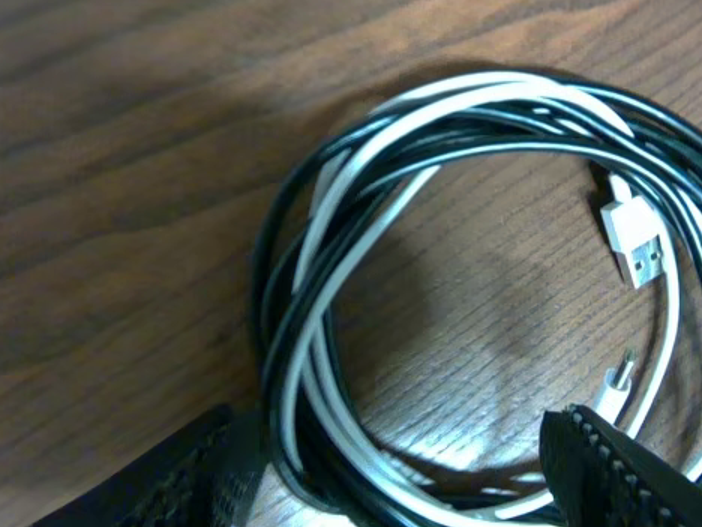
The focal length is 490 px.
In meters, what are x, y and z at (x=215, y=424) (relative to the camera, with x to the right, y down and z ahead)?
(-0.023, 0.028, 0.087)

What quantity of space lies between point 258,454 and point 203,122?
0.267 feet

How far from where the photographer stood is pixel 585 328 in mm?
135

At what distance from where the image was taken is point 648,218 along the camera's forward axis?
0.131 m

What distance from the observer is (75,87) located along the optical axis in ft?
0.408

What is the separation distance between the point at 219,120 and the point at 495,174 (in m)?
0.075

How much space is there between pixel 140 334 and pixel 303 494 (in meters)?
0.055

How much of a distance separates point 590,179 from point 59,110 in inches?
5.55

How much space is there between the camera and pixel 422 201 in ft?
0.431

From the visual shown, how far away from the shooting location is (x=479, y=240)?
0.435 ft

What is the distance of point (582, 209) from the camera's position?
5.35 inches

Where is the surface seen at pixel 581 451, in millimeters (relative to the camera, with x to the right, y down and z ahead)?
(40, 33, 81)

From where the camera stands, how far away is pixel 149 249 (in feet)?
0.409

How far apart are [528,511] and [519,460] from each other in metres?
0.014

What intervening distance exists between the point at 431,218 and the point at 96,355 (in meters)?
0.089

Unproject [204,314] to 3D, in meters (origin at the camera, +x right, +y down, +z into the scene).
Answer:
(-0.036, 0.013, 0.125)

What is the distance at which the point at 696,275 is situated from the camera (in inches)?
5.46

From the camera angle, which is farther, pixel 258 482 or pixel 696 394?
pixel 696 394

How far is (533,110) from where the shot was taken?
0.393 feet
